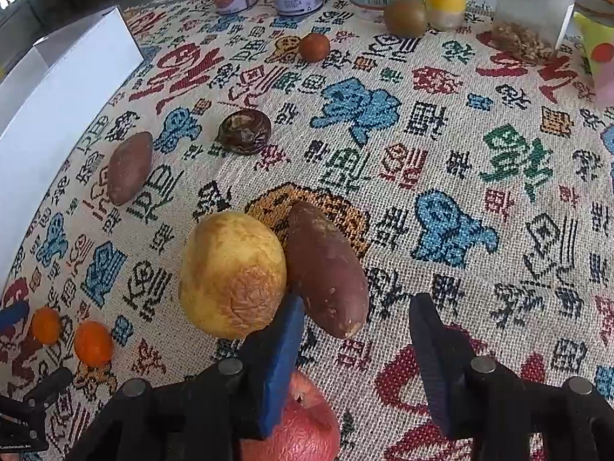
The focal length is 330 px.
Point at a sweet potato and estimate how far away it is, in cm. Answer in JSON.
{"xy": [328, 267], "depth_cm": 16.3}
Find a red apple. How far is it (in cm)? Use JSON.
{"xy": [295, 440], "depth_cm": 10.4}
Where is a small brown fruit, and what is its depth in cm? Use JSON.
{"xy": [315, 47], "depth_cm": 28.9}
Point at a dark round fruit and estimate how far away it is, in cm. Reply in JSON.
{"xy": [244, 131], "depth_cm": 23.8}
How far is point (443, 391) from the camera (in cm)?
7.1
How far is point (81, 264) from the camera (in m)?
0.217
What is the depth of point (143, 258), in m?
0.215
